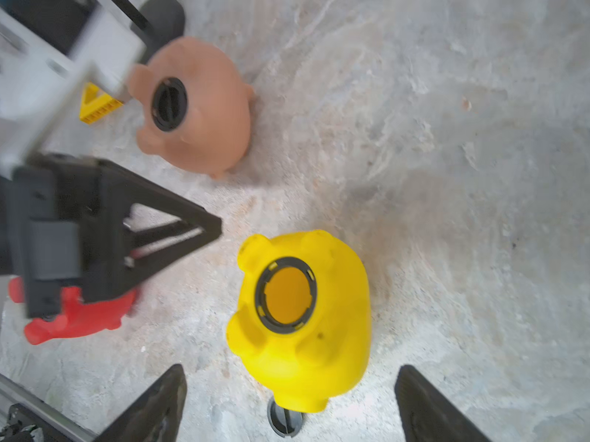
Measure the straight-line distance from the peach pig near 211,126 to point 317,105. The distance is about 4.8 in.
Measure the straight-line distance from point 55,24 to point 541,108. The distance is about 12.6 in.
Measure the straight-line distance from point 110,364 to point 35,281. The distance is about 13.1 in.
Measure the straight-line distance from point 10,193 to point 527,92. The distance is about 13.3 in.
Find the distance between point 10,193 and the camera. Somewhere near 4.1 in.
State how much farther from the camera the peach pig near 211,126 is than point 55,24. Looks like 4.1 in.
